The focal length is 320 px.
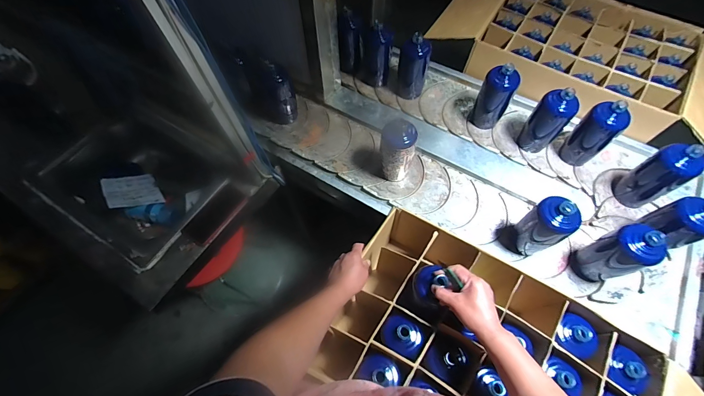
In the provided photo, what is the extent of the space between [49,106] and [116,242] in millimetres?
509

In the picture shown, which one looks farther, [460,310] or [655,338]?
[655,338]

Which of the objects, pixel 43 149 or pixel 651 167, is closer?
pixel 651 167

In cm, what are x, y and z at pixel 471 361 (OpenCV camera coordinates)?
(22.1, 30.2, 59.0)

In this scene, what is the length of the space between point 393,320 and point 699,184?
0.902 metres

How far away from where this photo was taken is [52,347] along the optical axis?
4.330ft

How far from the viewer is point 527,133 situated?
87.7 cm

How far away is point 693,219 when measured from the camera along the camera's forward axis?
609mm

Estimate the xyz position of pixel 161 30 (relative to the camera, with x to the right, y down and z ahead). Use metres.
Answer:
(-0.264, -0.233, 0.445)

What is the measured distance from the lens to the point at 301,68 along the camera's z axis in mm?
883

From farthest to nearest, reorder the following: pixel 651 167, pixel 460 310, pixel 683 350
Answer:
pixel 651 167
pixel 683 350
pixel 460 310

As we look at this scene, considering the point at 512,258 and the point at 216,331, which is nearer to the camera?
the point at 512,258

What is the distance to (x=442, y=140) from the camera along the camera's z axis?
877mm

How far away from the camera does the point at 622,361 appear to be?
1.911 feet

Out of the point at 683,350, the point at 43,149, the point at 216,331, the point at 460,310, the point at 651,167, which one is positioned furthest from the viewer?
the point at 216,331

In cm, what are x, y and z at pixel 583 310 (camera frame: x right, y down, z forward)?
(43.7, 21.2, 60.3)

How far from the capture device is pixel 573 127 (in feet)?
2.851

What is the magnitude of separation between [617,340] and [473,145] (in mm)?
523

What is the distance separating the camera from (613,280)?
703 mm

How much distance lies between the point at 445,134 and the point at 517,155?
0.657ft

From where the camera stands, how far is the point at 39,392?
4.205 ft

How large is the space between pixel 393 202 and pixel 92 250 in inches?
29.32

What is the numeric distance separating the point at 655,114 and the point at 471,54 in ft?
1.616
